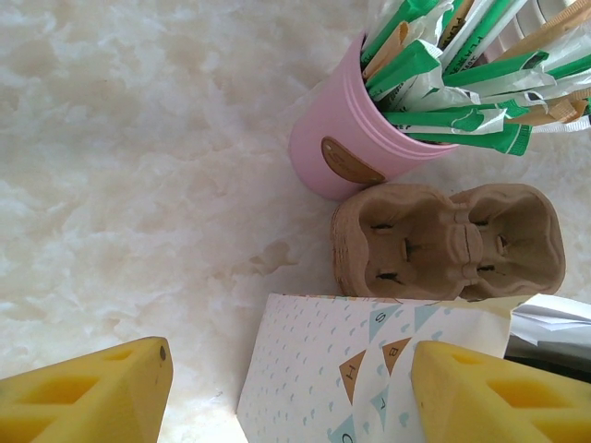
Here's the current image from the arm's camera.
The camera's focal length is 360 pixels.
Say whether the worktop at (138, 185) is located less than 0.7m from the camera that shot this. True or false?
True

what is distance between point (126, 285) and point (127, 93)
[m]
0.176

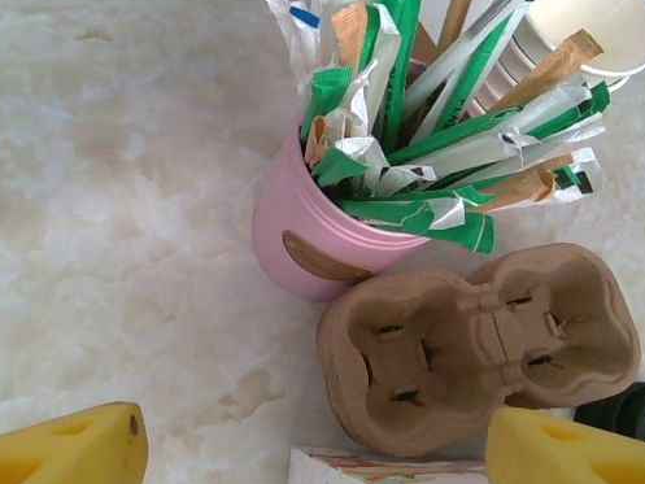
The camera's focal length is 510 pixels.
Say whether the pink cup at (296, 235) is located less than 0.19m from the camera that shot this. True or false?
False

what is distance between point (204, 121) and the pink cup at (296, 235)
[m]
0.170

